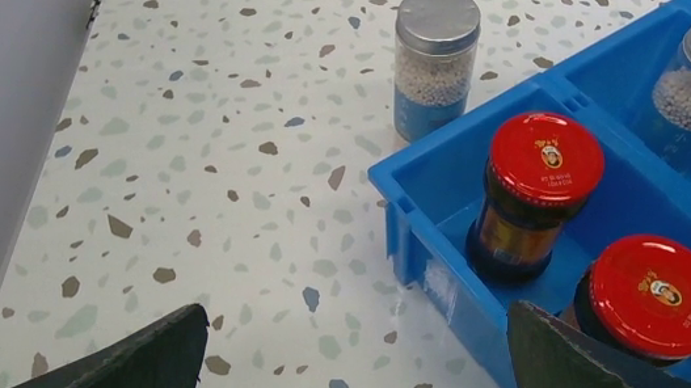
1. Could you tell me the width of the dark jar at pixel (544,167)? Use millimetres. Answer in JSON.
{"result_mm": 55}
